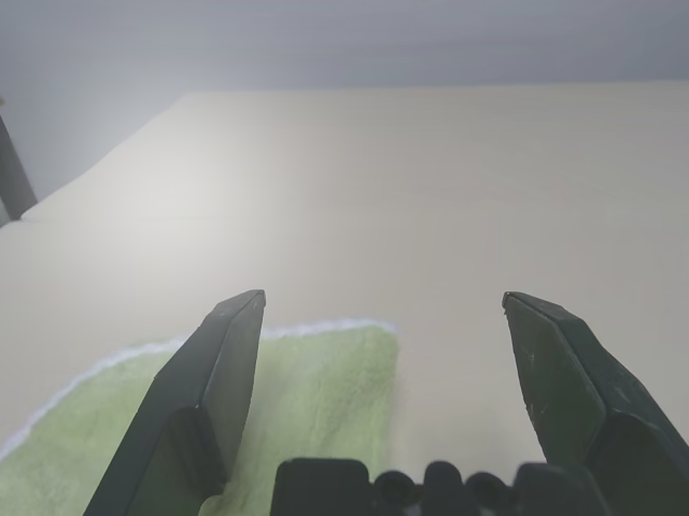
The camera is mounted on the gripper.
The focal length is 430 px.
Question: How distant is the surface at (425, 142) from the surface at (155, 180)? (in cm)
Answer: About 35.2 centimeters.

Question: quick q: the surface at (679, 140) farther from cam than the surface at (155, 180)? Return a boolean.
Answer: true

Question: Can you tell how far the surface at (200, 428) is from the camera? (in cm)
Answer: Depth: 7.9 centimeters.

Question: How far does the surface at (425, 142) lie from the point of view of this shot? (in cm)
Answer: The surface at (425, 142) sits about 58.7 centimeters away.

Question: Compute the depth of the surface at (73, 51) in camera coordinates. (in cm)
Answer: Close to 95.1 centimeters.

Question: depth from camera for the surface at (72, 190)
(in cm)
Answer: Estimated at 47.4 centimeters.

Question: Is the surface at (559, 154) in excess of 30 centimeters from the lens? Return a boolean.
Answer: true

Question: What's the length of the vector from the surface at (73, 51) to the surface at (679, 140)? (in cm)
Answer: 117.6 centimeters or so.

